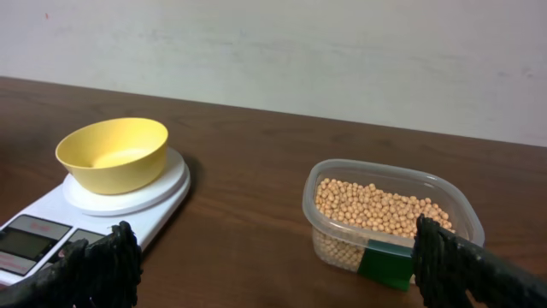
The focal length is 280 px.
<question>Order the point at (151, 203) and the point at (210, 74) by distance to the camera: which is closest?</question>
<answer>The point at (151, 203) is the nearer one.</answer>
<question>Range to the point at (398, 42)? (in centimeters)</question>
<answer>The camera is 50.7 centimeters from the point at (398, 42).</answer>
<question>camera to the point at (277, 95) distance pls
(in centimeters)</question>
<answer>I'd say 60.7 centimeters.</answer>
